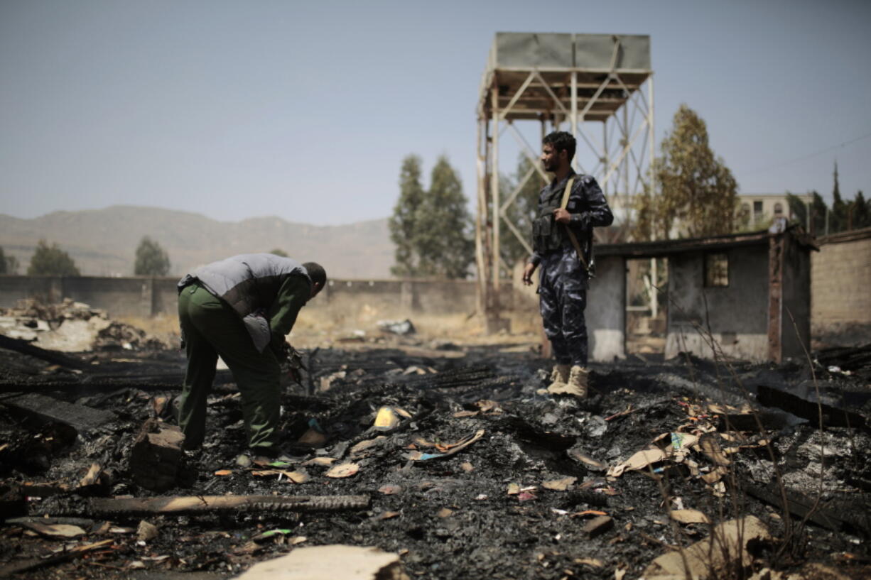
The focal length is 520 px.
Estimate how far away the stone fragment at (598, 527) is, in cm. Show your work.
Endpoints: (583, 532), (613, 519)
True size ≈ 14.7 cm
Apparent size = √((613 − 583)² + (532 − 519)²) = 33 px
Depth = focal length × true size / apparent size = 520 × 14.7 / 33 = 231.6 cm
